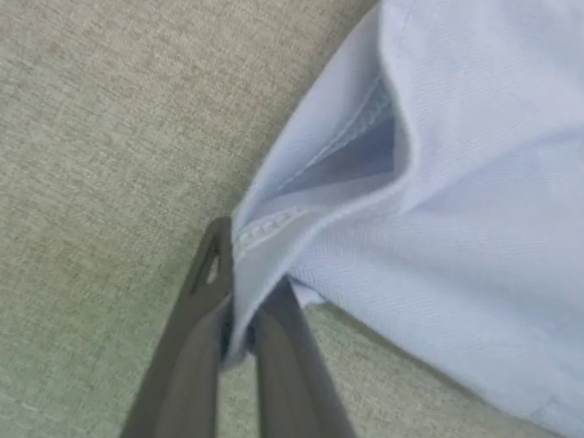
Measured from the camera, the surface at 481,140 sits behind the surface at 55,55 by 0.024 m.
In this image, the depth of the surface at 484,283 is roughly 0.133 m.
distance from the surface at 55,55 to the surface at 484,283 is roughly 0.139 m
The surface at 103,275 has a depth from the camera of 0.104 m.
